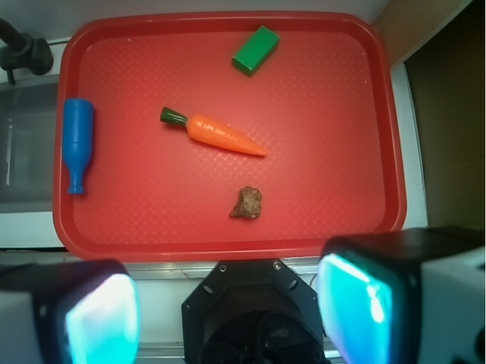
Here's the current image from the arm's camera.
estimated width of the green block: 3.1 centimeters
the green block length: 6.6 centimeters
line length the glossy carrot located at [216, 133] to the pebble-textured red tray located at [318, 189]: 14.2 centimeters
